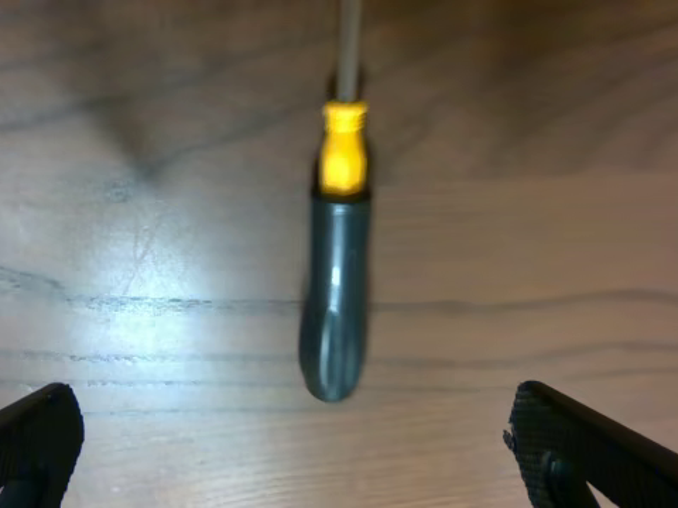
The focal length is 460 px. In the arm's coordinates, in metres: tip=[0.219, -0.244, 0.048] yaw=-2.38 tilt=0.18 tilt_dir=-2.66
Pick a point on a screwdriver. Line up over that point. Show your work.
Screwdriver: pixel (334, 322)
Where the gripper would land: (255, 275)
Error right in the image ≈ 0.021 m
Error up in the image ≈ -0.008 m
Image right, in the arm's axes = (cos(yaw), sin(yaw)) = (cos(-2.38), sin(-2.38)) = (-0.724, -0.690)
Image up, in the arm's axes = (-sin(yaw), cos(yaw)) = (0.690, -0.724)
Move = error right × image right + error up × image up = 0.021 × (-0.724, -0.690) + (-0.008) × (0.690, -0.724) = (-0.021, -0.009) m
Target = tip + move = (0.219, -0.244) + (-0.021, -0.009) = (0.198, -0.253) m
Distance to move = √((-0.021)² + (-0.009)²) = 0.023 m
Lined up before moving (within 0.02 m)? 0.023 ≥ 0.02, so no
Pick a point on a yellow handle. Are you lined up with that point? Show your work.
Yellow handle: pixel (342, 161)
Where the gripper would land: (255, 275)
Error right in the image ≈ 0.022 m
Error up in the image ≈ 0.041 m
Image right, in the arm's axes = (cos(yaw), sin(yaw)) = (cos(-2.38), sin(-2.38)) = (-0.724, -0.690)
Image up, in the arm's axes = (-sin(yaw), cos(yaw)) = (0.690, -0.724)
Move = error right × image right + error up × image up = 0.022 × (-0.724, -0.690) + 0.041 × (0.690, -0.724) = (0.012, -0.045) m
Target = tip + move = (0.219, -0.244) + (0.012, -0.045) = (0.231, -0.289) m
Distance to move = √(0.012² + (-0.045)²) = 0.047 m
Lined up (within 0.02 m)? 0.047 ≥ 0.02, so no
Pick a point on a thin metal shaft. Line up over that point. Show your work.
Thin metal shaft: pixel (349, 41)
Where the gripper would land: (255, 275)
Error right in the image ≈ 0.026 m
Error up in the image ≈ 0.069 m
Image right, in the arm's axes = (cos(yaw), sin(yaw)) = (cos(-2.38), sin(-2.38)) = (-0.724, -0.690)
Image up, in the arm's axes = (-sin(yaw), cos(yaw)) = (0.690, -0.724)
Move = error right × image right + error up × image up = 0.026 × (-0.724, -0.690) + 0.069 × (0.690, -0.724) = (0.029, -0.068) m
Target = tip + move = (0.219, -0.244) + (0.029, -0.068) = (0.248, -0.312) m
Distance to move = √(0.029² + (-0.068)²) = 0.074 m
Lined up before moving (within 0.02 m)? 0.074 ≥ 0.02, so no
